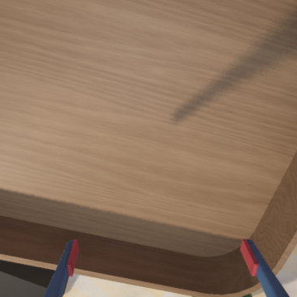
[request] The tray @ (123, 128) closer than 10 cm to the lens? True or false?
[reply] false
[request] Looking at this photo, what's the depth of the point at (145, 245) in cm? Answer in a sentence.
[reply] The camera sees the point at (145, 245) at a depth of 22 cm.
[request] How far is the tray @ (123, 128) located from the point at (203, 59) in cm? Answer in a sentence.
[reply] The estimated distance from the point at (203, 59) to the tray @ (123, 128) is 6 cm.
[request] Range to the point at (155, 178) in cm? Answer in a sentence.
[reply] The point at (155, 178) has a depth from the camera of 19 cm.
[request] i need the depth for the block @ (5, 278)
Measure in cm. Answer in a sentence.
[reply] Along the camera's viewing axis, the block @ (5, 278) is 21 cm out.
